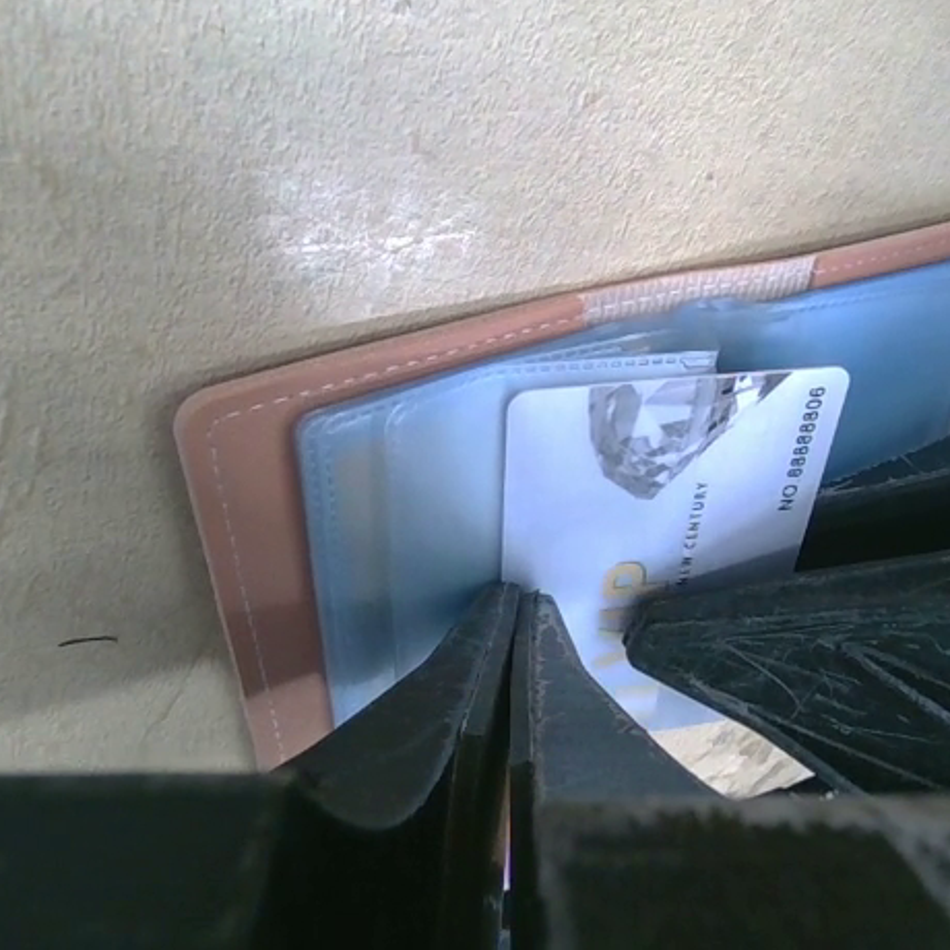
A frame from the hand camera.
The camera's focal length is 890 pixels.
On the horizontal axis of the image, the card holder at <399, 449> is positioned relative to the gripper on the left.
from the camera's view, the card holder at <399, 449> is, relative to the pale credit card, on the left.
